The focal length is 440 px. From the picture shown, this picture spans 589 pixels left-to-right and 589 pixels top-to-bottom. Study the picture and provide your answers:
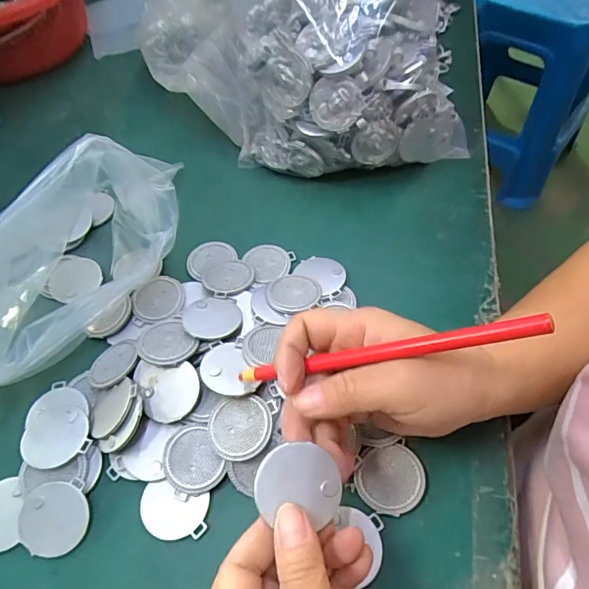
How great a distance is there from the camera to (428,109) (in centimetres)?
35.5

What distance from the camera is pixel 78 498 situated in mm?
269

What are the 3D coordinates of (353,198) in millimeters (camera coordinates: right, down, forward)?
(52, -83, 387)

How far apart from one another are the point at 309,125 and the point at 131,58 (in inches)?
11.38

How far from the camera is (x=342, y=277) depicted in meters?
0.343

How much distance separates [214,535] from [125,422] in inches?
3.40

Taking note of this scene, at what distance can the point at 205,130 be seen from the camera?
45.0 cm

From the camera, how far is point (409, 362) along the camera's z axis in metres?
0.216

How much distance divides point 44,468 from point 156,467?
6.9 cm

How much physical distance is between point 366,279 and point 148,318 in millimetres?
169

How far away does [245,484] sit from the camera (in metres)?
0.270

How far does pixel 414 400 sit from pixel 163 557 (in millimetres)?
172

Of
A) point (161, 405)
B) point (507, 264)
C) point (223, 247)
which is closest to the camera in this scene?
point (161, 405)

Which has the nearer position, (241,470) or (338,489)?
(338,489)

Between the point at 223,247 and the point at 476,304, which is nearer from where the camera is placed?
the point at 476,304

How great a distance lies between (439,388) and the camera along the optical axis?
0.214 meters

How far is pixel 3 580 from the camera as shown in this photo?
253mm

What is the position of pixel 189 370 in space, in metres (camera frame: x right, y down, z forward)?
(-0.069, 0.050, 0.290)

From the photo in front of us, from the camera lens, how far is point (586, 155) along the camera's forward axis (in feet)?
4.215

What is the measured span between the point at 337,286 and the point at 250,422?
0.401 feet

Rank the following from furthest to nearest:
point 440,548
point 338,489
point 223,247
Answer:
point 223,247 > point 440,548 > point 338,489

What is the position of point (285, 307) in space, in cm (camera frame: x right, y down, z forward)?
(-0.7, 0.9, 31.9)

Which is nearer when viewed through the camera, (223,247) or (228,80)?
(223,247)
